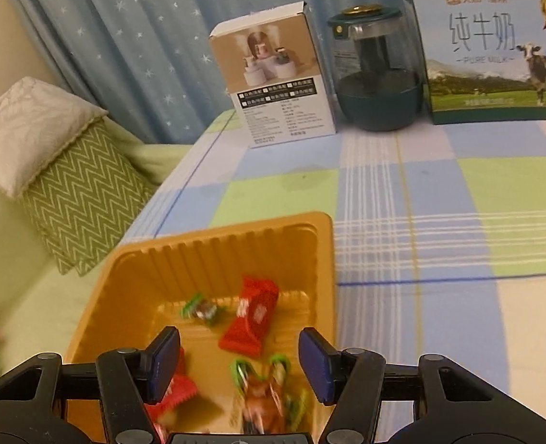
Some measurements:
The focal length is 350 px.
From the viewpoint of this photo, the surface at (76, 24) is 1.01m away.
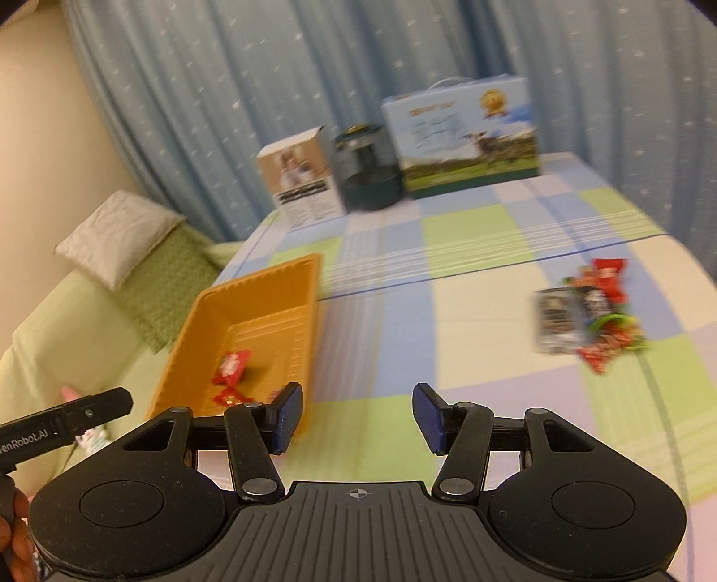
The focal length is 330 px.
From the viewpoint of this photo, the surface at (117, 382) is 1.11m away.
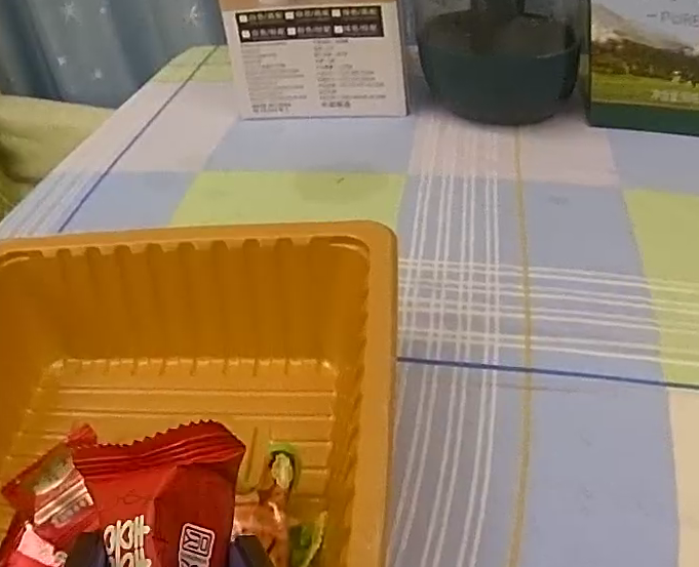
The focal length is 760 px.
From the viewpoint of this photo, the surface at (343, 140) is 0.57m away.
